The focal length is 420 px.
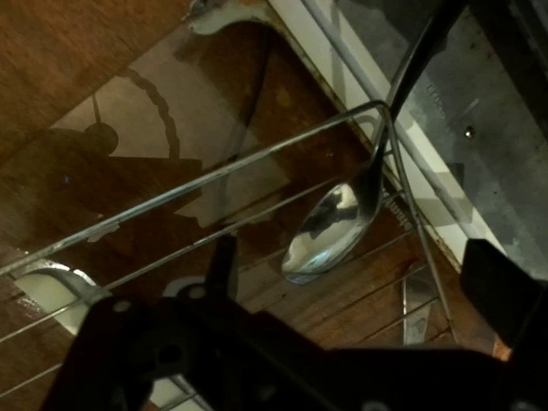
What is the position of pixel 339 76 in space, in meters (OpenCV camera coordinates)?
(0.033, -0.065, 0.212)

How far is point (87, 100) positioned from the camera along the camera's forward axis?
206 millimetres

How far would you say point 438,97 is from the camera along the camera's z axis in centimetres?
24.5

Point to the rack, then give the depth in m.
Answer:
(171,194), 0.222 m

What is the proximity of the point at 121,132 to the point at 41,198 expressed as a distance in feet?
0.17

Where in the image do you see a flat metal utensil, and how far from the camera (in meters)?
[415, 303], 0.275 meters

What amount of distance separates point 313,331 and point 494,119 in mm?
170

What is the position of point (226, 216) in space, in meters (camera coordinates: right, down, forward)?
(-0.027, 0.006, 0.233)

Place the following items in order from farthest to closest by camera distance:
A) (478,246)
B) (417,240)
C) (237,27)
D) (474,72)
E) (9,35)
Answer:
1. (417,240)
2. (474,72)
3. (237,27)
4. (9,35)
5. (478,246)

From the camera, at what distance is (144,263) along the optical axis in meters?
0.22

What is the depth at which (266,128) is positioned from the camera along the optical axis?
0.771ft

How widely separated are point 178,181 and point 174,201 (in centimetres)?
1.1

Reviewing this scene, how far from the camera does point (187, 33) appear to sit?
0.712 feet

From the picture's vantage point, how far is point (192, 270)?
23.0cm

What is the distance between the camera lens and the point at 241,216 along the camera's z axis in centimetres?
23.6

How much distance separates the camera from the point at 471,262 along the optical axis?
6.03 inches

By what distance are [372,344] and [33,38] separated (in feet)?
0.83

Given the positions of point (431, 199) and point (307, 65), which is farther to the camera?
point (431, 199)

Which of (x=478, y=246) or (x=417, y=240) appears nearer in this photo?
(x=478, y=246)
